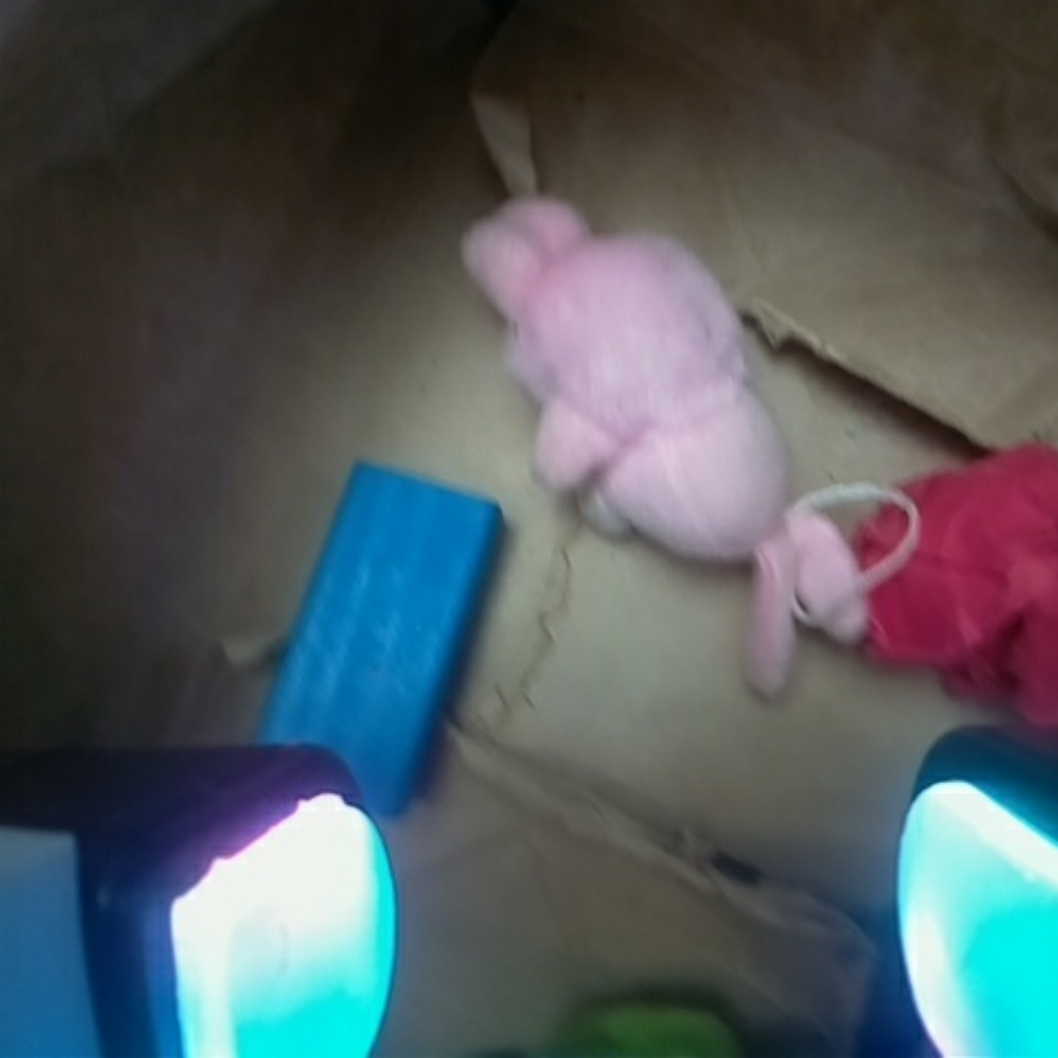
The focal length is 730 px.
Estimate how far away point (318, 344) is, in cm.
16.6
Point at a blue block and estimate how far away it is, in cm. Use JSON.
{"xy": [366, 684], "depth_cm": 14.0}
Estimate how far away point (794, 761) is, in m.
0.16
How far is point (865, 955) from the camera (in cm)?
14.6
